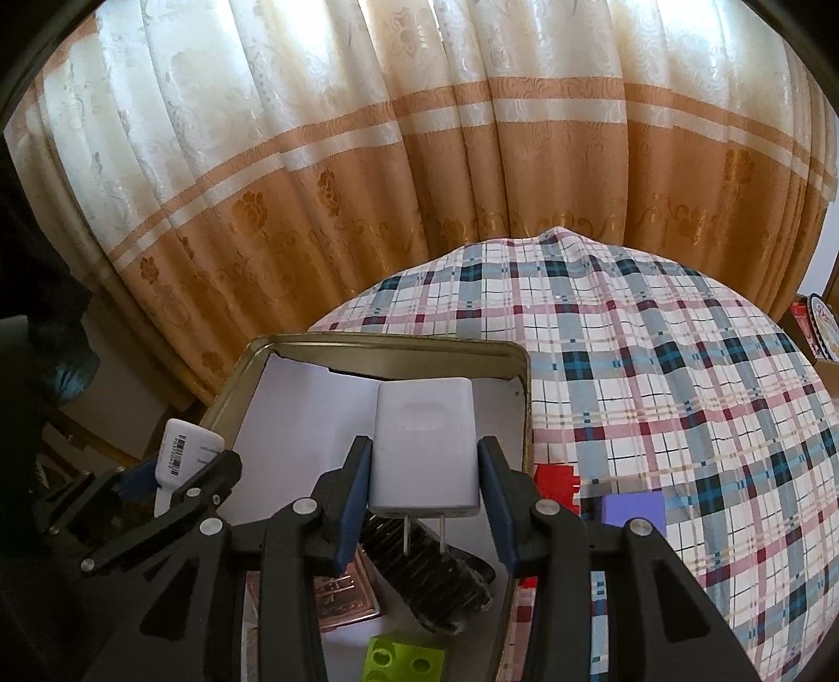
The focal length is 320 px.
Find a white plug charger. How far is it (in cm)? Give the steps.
Pixel: (425, 444)
Endpoints: (372, 468), (477, 464)
Apparent size = √((477 − 372)² + (468 − 464)²) = 105 px
Actual size ≈ 3.6 cm
Depth = focal length × actual size ÷ apparent size = 320 × 3.6 ÷ 105 = 11.0 cm
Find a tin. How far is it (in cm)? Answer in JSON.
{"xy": [388, 348], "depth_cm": 20.9}
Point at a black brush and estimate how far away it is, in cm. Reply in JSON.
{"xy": [430, 577], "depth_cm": 10.4}
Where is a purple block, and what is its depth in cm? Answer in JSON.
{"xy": [632, 509], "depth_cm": 12.8}
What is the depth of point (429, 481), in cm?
10.0
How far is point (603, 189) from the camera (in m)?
0.354
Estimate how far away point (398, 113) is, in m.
0.356
